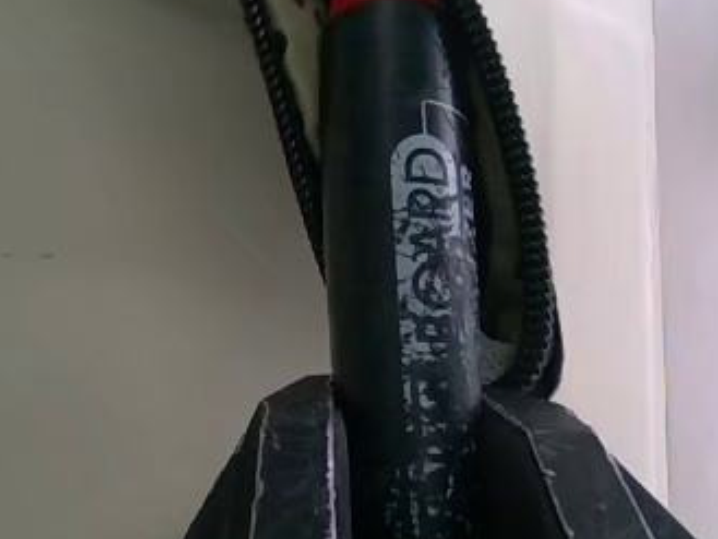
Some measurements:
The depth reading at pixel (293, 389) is 9.4 cm.
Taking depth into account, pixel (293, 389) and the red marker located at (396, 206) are 2.4 cm apart.
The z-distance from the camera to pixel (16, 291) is 13.7 cm.
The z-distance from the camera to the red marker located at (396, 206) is 9.9 cm.
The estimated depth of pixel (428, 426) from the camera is 8.7 cm.
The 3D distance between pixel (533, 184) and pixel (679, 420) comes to 16.9 cm.
